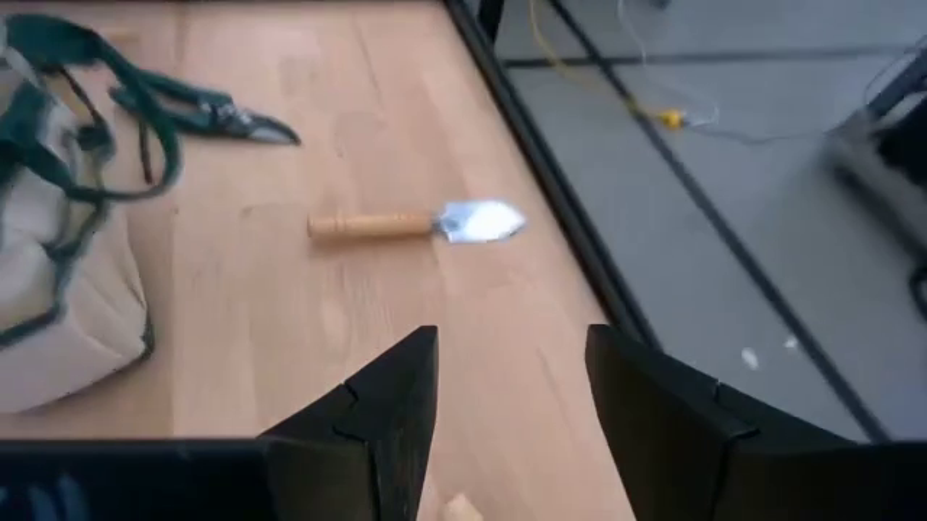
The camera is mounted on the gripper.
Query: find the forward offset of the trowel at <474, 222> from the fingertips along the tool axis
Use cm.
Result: 28.4 cm.
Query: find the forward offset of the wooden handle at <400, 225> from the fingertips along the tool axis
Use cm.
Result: 26.2 cm.
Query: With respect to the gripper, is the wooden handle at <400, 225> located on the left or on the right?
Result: Left.
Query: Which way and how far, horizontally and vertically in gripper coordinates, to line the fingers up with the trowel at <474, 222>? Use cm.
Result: Left 0.5 cm / down 4.8 cm.
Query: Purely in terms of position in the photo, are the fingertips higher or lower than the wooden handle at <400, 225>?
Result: Lower.
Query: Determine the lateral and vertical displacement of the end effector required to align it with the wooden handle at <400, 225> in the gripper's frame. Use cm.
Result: Left 6.3 cm / down 4.4 cm.
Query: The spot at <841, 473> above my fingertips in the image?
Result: No.
